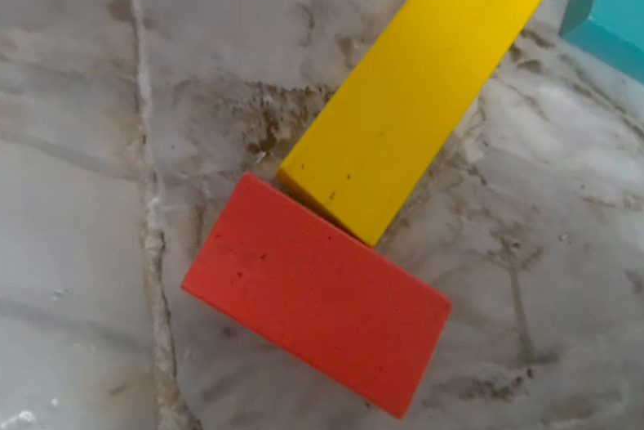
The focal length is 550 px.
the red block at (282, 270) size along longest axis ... 6.0 cm
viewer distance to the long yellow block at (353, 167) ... 13.7 cm
